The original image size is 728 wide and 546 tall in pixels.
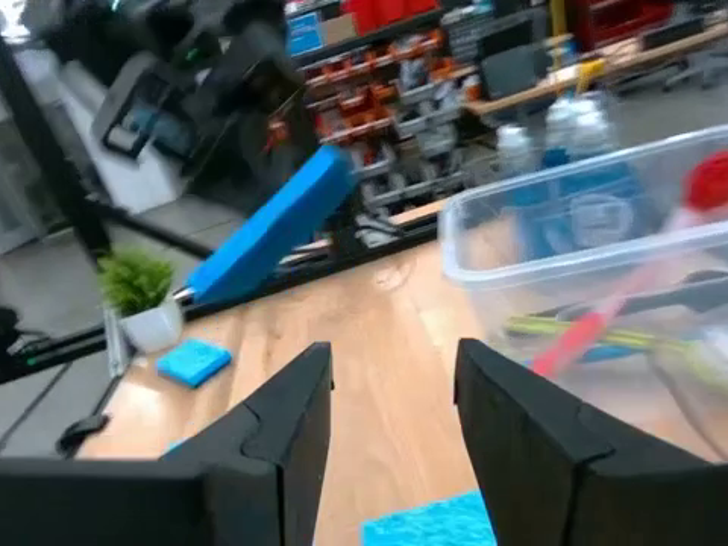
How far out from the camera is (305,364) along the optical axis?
3.57 inches

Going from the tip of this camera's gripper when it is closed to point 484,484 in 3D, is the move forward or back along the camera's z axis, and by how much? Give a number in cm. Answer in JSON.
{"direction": "back", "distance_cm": 2.0}

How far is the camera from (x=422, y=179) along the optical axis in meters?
2.405

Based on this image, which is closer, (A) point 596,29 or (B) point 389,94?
(B) point 389,94

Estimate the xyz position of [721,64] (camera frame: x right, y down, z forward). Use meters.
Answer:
(2.682, -1.570, 3.796)

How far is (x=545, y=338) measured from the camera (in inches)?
12.74

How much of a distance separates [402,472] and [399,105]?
2.108 m

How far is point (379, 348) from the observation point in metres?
0.547

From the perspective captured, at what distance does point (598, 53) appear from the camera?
7.775 ft

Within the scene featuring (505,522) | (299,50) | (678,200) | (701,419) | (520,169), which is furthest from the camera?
(299,50)

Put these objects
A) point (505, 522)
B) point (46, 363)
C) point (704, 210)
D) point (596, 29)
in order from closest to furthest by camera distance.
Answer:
point (505, 522) < point (704, 210) < point (46, 363) < point (596, 29)

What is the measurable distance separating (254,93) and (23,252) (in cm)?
609.1

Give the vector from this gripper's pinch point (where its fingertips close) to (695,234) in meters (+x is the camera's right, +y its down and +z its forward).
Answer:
(0.176, -0.040, 0.166)

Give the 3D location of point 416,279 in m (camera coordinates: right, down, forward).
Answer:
(0.070, 0.009, 0.676)

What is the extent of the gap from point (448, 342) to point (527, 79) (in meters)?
2.090

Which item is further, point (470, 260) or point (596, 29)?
point (596, 29)

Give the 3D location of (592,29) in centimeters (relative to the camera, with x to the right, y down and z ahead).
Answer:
(196.0, -209.9, 430.2)

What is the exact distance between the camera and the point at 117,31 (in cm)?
30.4

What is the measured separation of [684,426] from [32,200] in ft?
20.214

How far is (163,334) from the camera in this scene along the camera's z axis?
70.5 cm

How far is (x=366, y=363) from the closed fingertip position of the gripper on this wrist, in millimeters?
427

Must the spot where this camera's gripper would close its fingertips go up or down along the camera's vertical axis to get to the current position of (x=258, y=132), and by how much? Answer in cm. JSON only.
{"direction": "up", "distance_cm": 11.2}

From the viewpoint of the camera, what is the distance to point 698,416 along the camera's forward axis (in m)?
0.345

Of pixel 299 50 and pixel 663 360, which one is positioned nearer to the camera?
pixel 663 360

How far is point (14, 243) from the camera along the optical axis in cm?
508.2

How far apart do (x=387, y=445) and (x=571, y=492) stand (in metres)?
0.364

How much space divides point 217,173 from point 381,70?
210.1 centimetres
